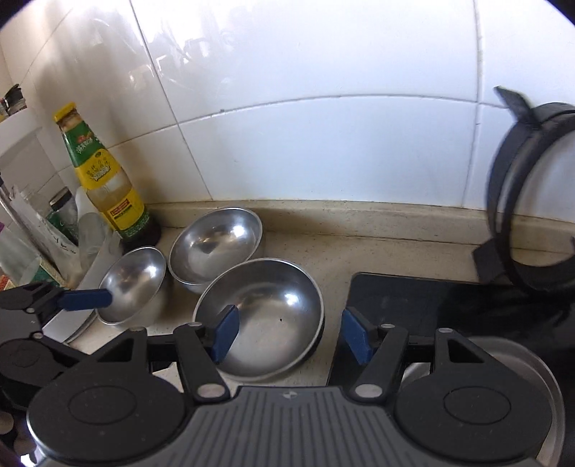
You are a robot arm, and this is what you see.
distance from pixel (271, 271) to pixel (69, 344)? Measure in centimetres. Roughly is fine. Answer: roughly 35 cm
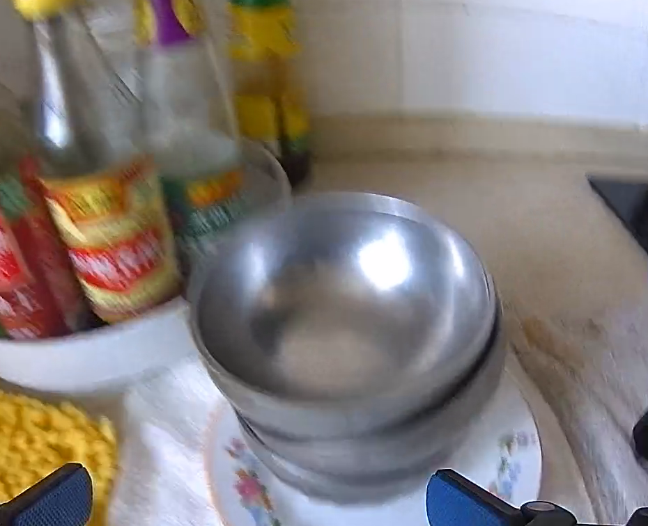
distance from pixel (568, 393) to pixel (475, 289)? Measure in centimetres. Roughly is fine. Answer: roughly 16 cm
